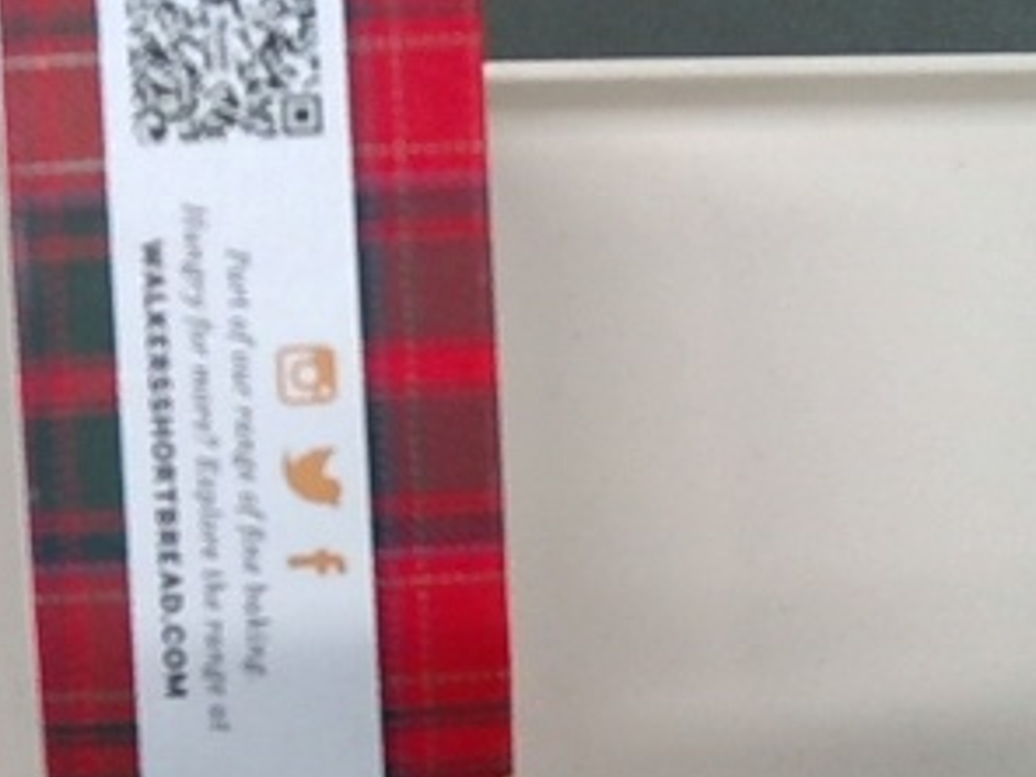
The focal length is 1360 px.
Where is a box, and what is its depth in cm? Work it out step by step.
Pixel: (243, 446)
Opposite edges: (33, 504), (497, 477)
Size in pixels = √((497 − 33)² + (504 − 477)²) = 465 px
Real size ≈ 3.5 cm
Distance = focal length × real size ÷ size in pixels = 1360 × 3.5 ÷ 465 = 10.2 cm
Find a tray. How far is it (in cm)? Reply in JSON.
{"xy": [1027, 512], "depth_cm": 23.3}
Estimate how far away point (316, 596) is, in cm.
10.3
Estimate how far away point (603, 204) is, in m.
0.23
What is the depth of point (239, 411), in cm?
10.2
